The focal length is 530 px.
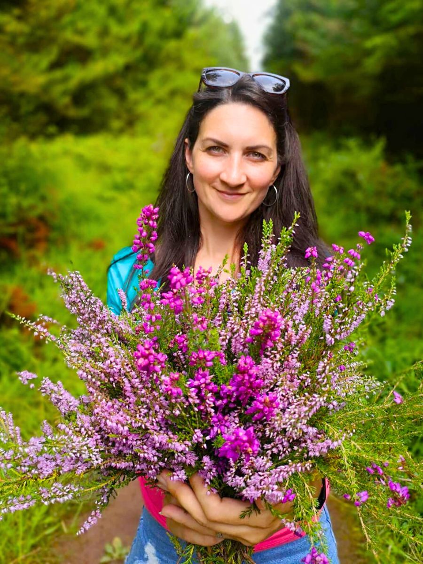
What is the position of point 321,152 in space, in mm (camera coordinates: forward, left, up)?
(14672, -3044, 3576)

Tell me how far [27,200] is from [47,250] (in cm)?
69

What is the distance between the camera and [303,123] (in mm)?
21297

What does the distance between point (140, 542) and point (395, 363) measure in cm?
271

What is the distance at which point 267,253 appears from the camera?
4.75 ft

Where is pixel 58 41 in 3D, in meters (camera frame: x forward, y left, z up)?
(11.60, 3.34, 5.25)

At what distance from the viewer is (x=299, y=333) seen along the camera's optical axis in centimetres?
135

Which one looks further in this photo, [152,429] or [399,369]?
[399,369]

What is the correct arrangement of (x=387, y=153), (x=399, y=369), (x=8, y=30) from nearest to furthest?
1. (x=399, y=369)
2. (x=8, y=30)
3. (x=387, y=153)

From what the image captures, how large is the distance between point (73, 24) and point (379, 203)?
9155 millimetres

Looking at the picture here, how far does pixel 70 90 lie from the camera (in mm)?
13664

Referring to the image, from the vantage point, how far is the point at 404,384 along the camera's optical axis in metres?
3.27

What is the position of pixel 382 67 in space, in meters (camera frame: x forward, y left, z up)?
(10.02, -3.22, 4.05)

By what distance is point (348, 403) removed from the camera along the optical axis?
148cm

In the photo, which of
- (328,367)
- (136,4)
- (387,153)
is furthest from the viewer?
(136,4)

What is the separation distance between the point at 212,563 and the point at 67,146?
12.8 metres

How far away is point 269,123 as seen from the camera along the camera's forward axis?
2.20 m

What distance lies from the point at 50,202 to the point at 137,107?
33.8ft

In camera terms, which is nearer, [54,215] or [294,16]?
[54,215]

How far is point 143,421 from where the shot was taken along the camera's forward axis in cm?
129

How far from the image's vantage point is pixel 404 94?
10.4 m

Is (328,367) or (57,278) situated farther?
(57,278)

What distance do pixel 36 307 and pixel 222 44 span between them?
28.2 meters
